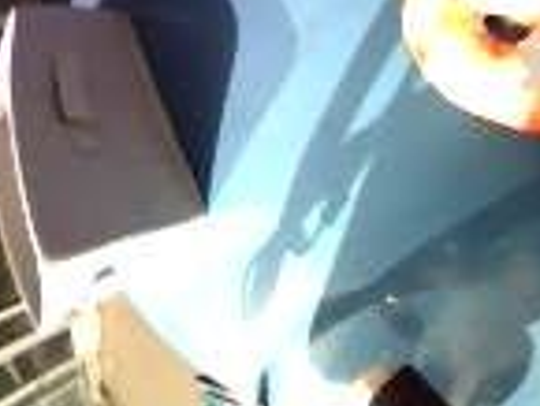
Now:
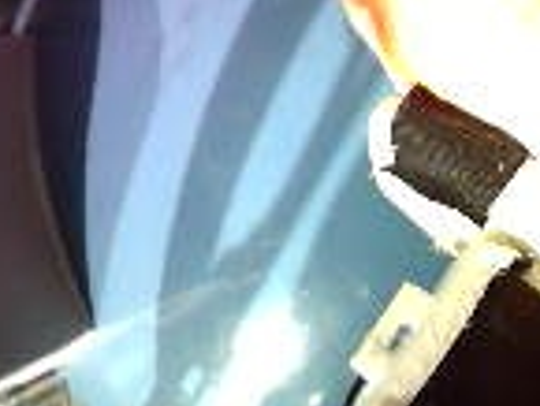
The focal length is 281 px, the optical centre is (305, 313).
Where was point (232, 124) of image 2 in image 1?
[358, 80]
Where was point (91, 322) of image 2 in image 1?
[205, 209]
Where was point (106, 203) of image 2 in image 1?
[257, 119]
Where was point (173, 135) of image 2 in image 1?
[321, 83]
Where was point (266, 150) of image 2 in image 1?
[375, 91]
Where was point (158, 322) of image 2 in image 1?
[292, 185]
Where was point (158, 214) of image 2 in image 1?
[306, 120]
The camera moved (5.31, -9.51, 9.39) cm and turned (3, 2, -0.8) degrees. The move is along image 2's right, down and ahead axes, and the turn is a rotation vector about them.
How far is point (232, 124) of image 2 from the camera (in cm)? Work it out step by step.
In image 1: (358, 80)
Lens distortion: too large to triangulate
Depth ≈ 6.9 cm
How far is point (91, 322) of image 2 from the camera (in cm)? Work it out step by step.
In image 1: (205, 209)
Lens distortion: too large to triangulate
Depth ≈ 16.9 cm
